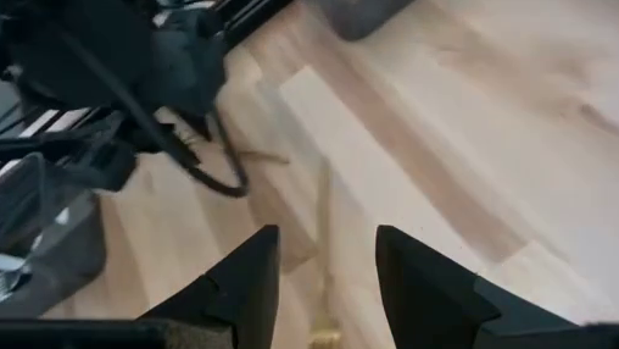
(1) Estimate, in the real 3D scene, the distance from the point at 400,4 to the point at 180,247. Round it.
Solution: about 13 inches
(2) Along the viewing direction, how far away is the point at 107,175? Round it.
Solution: about 11 inches
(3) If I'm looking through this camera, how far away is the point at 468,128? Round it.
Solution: about 13 inches
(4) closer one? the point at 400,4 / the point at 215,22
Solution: the point at 215,22
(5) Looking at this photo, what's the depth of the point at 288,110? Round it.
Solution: about 16 inches
